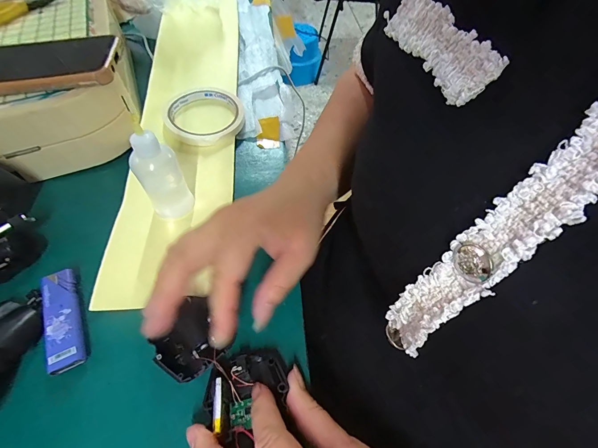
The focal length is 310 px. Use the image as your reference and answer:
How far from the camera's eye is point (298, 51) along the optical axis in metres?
0.815

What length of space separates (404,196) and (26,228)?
0.322 meters

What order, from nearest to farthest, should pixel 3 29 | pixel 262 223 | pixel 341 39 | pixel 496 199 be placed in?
1. pixel 496 199
2. pixel 262 223
3. pixel 3 29
4. pixel 341 39

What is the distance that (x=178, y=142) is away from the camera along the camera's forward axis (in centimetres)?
35.5

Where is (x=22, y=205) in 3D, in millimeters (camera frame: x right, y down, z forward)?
(-267, -18, 304)

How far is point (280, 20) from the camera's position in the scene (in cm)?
72.4

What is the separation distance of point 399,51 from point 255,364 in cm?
23.3

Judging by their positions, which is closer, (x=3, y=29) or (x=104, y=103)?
(x=104, y=103)

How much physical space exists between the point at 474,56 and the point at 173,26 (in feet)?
1.464

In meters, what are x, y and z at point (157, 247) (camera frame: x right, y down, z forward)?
(-0.129, 0.021, 0.286)

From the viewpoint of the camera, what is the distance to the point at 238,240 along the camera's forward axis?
205mm

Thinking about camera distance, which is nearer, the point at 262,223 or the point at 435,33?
the point at 435,33

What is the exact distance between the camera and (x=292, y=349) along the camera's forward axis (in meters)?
0.241

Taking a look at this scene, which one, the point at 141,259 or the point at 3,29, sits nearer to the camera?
the point at 141,259

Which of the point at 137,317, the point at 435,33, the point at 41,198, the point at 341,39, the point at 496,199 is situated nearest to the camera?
the point at 496,199

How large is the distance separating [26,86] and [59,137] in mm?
48

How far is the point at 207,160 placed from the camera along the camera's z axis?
1.140 feet

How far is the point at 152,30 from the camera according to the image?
19.56 inches

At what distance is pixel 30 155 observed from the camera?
303 millimetres

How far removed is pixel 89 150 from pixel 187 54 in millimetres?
201

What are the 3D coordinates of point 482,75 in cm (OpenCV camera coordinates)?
(8.1, -6.6, 14.0)

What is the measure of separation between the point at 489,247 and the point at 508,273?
0.013 meters

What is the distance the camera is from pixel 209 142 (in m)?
0.354
